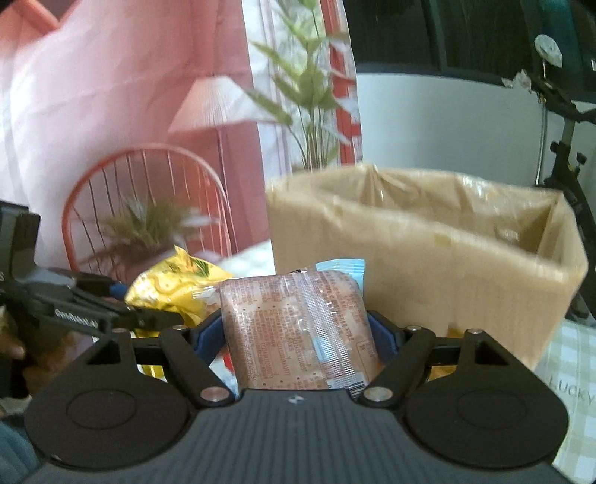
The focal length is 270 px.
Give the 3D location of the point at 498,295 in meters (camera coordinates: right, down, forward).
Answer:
(0.119, 0.029, 0.130)

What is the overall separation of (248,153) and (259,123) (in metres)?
0.083

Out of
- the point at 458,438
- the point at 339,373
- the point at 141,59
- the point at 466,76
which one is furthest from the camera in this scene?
the point at 466,76

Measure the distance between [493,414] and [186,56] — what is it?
2.288 feet

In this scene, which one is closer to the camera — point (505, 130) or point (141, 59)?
point (141, 59)

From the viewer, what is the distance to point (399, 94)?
40.73 inches

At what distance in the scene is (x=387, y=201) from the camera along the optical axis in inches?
15.58

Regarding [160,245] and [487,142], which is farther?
[487,142]

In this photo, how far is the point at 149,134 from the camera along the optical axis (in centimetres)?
49.7

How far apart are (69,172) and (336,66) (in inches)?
30.60

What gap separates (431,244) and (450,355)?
0.304ft

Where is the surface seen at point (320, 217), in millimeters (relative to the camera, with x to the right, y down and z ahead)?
(21, -24, 231)

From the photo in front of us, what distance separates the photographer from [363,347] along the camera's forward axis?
105mm

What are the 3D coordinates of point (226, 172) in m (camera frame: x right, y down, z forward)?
(-0.164, -0.177, 0.638)

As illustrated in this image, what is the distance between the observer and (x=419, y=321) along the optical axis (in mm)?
184

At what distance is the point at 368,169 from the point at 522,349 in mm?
333

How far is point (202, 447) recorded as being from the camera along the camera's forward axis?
0.125 ft

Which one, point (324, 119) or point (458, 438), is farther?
point (324, 119)

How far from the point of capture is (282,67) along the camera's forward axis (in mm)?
633

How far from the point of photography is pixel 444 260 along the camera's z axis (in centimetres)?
15.2

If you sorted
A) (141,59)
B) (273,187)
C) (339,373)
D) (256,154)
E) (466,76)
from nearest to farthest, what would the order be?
(339,373) < (273,187) < (141,59) < (256,154) < (466,76)

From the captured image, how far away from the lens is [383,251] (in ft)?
0.616

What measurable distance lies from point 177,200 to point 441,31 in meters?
1.486
